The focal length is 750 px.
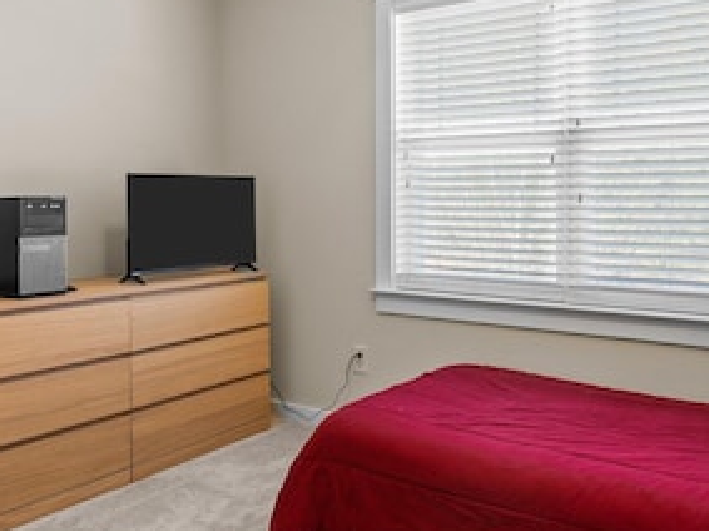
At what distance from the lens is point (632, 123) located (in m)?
2.94

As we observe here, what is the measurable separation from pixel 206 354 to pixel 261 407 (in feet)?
1.60

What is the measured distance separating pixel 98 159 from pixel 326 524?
2180 mm

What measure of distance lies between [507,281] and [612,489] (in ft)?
4.81

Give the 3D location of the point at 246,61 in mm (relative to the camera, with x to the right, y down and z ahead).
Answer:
(-609, -1169, 4143)

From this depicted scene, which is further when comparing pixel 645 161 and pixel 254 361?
pixel 254 361

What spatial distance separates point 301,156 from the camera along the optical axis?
13.0 feet

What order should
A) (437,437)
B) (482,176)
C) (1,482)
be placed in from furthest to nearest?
(482,176), (1,482), (437,437)

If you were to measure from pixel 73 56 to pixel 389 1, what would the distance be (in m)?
1.55

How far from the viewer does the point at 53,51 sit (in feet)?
11.3

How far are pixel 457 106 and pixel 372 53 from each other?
55 centimetres

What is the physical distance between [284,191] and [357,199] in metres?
0.48

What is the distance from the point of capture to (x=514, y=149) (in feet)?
10.8

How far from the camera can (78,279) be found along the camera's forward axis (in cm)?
362

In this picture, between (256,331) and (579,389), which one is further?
(256,331)

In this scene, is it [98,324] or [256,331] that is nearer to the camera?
[98,324]

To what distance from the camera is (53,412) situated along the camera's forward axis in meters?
3.00

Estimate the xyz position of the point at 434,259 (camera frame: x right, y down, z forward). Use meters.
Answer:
(0.39, -0.04, 3.60)

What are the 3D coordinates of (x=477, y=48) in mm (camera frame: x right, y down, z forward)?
(571, -1011, 3345)

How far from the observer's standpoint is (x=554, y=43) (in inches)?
123

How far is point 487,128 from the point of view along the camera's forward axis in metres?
3.36

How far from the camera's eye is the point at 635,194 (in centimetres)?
298

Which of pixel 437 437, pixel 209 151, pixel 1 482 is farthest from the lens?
pixel 209 151
